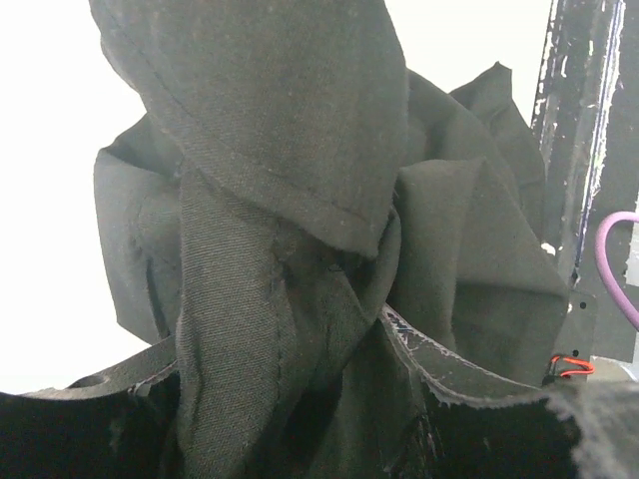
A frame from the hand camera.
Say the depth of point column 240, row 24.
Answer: about 74 millimetres
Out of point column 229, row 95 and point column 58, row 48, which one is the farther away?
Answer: point column 58, row 48
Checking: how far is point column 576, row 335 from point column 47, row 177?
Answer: about 420 millimetres
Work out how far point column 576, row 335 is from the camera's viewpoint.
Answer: about 321 millimetres
